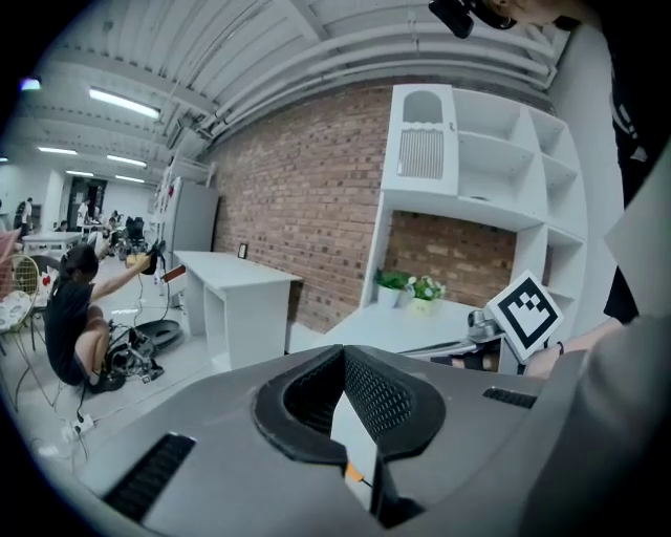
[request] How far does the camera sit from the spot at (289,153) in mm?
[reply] 1192
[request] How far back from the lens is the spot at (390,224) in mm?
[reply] 885
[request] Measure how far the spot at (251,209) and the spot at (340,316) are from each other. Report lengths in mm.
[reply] 1318
